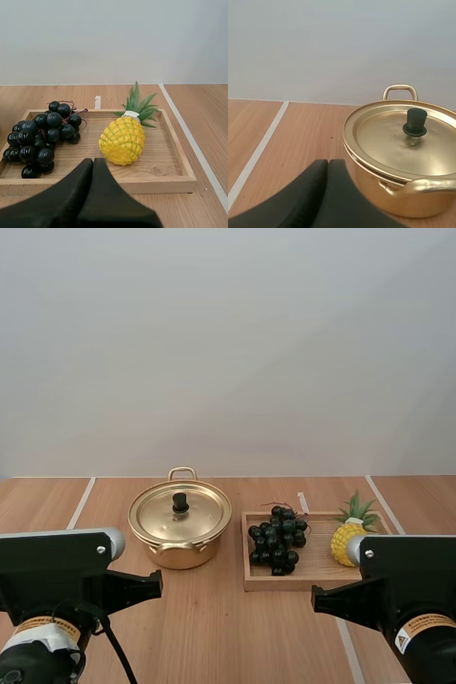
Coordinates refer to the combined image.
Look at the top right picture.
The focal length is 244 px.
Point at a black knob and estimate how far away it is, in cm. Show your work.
Position in the image: (415, 121)
Opposite edges: (414, 136), (415, 108)
Size in pixels = √((415 − 414)² + (136 − 108)²) = 28 px
Real size ≈ 3.3 cm
Distance = focal length × real size / size in pixels = 244 × 3.3 / 28 = 28.8 cm
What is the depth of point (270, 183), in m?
0.309
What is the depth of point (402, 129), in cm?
29.3
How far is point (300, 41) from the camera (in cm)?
44.3
